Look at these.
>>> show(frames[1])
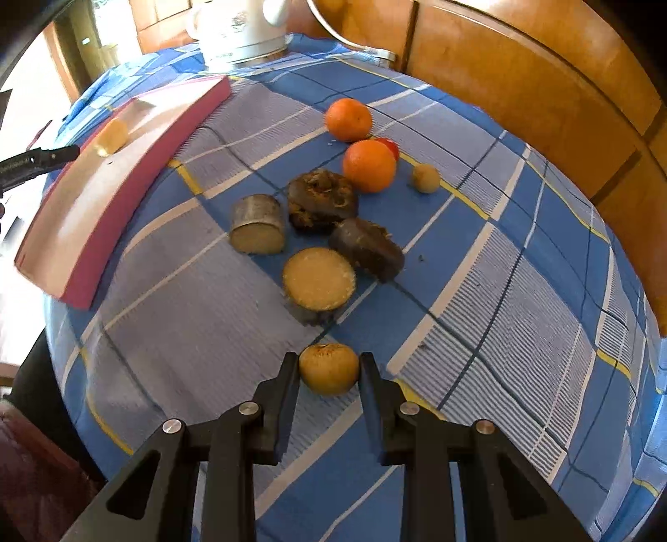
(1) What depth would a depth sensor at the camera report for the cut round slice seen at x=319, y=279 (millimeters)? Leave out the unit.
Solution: 123
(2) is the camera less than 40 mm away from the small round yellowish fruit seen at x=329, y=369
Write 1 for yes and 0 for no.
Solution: 0
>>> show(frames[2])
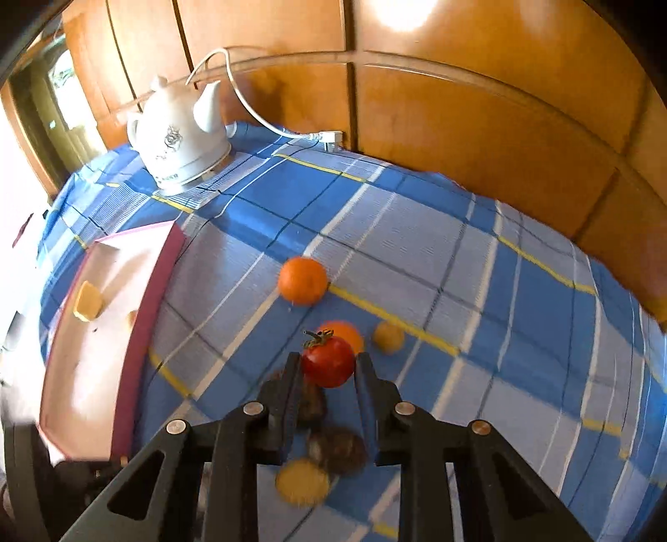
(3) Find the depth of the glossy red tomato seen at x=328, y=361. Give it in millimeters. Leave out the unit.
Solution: 115
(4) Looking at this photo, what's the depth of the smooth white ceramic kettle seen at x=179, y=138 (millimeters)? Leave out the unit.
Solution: 270
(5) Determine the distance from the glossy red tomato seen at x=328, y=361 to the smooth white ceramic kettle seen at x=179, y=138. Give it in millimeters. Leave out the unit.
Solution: 361
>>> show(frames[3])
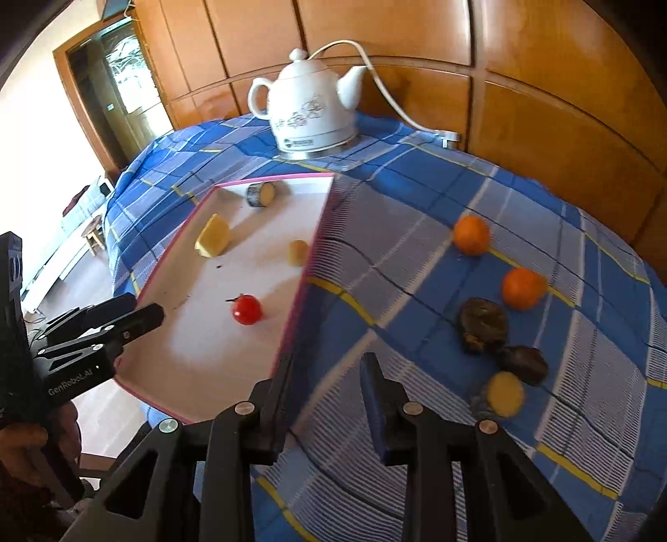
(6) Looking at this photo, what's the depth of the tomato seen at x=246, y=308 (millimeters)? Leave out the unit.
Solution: 204
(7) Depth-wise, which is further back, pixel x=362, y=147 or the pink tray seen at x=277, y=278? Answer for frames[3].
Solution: pixel x=362, y=147
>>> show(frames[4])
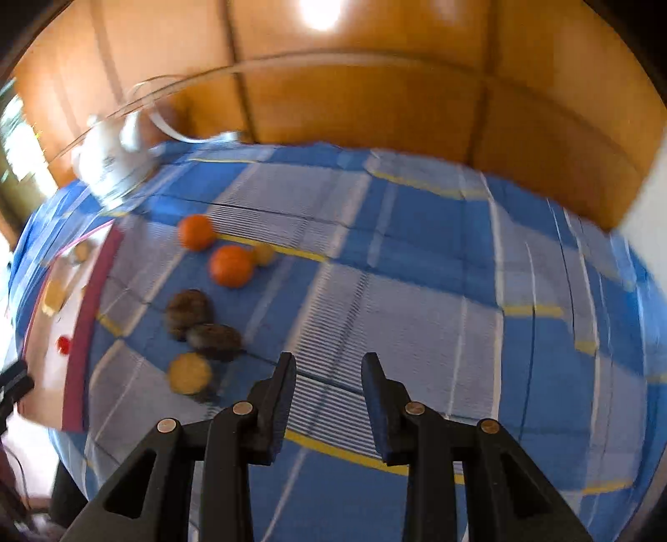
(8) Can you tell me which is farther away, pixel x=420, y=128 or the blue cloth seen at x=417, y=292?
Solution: pixel x=420, y=128
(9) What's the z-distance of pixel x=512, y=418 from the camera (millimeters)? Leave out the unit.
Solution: 146
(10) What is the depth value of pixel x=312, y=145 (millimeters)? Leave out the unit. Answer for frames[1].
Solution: 197
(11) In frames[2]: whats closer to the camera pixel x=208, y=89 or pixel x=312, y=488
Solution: pixel x=312, y=488
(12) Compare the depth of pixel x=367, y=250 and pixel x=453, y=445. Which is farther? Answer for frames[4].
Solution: pixel x=367, y=250
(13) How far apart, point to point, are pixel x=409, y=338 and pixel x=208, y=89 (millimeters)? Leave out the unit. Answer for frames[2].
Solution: 393
